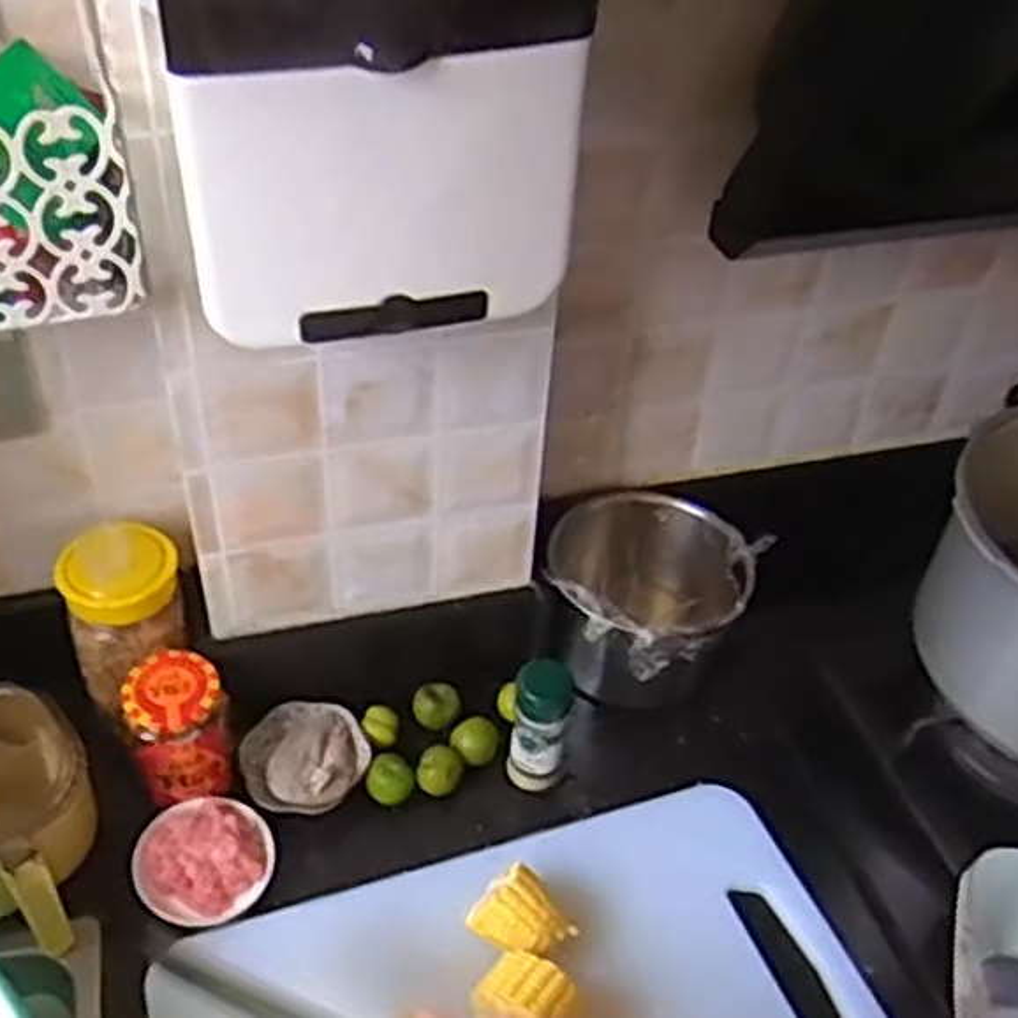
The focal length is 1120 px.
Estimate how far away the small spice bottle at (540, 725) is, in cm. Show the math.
Endpoints: (549, 658), (532, 793)
Real span ≈ 9.9 cm
Span in the image = √((549 − 532)² + (793 − 658)²) = 136 px
Depth = focal length × real span ÷ span in the image = 1120 × 9.9 ÷ 136 = 81.5 cm
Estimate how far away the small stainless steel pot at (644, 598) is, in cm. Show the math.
Endpoints: (546, 543), (774, 543)
Real span ≈ 18.5 cm
Span in the image = 774 − 546 = 228 px
Depth = focal length × real span ÷ span in the image = 1120 × 18.5 ÷ 228 = 90.9 cm
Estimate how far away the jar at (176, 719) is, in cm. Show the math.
Endpoints: (174, 648), (174, 804)
Real span ≈ 11.1 cm
Span in the image = 804 − 648 = 156 px
Depth = focal length × real span ÷ span in the image = 1120 × 11.1 ÷ 156 = 79.7 cm
